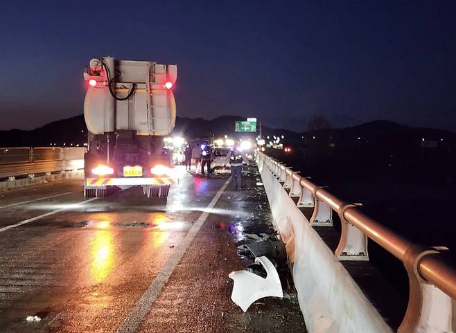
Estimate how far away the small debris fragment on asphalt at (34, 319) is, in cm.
492.6
